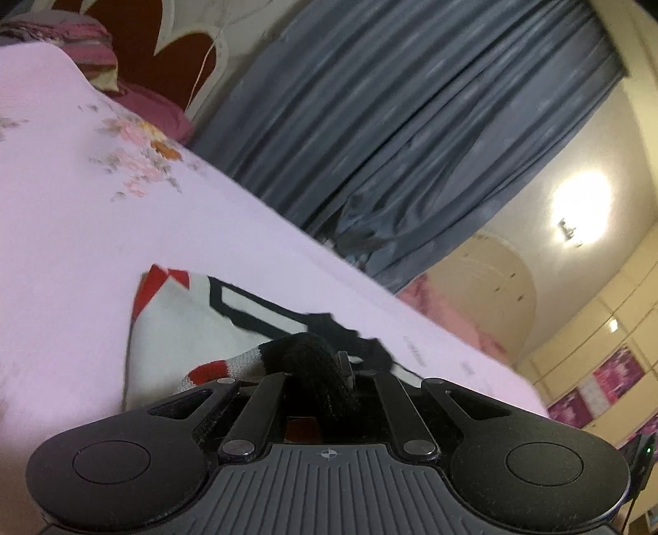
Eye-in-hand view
> whether the pink flowered bedsheet @ (82,214) is farther from the viewer than pixel (469,143)
Reply YES or NO.
NO
> whether pixel (521,364) is farther from the viewer than the small white knitted garment @ (181,325)
Reply YES or NO.
YES
> whether pixel (72,223) is farther from the viewer than pixel (473,148)
Reply YES or NO.
NO
> Can you tell how far pixel (153,84) is from the camera, in millimetres?
1063
> What's the distance to pixel (415,233) from the camera position, in millimetres?
1555
> How much distance separates the camera from pixel (484,90), in millimetres?
1188
